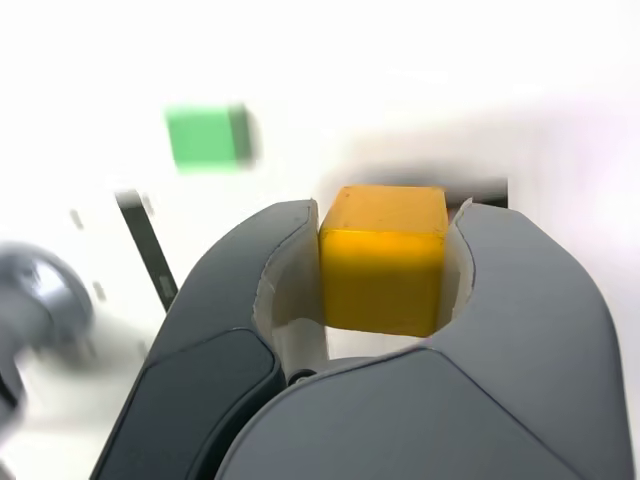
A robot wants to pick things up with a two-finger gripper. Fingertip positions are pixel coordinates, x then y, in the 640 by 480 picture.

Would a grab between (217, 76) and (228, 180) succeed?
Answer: Yes

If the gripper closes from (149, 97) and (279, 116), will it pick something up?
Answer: Yes

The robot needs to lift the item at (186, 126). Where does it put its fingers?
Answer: [[220, 170], [225, 87]]

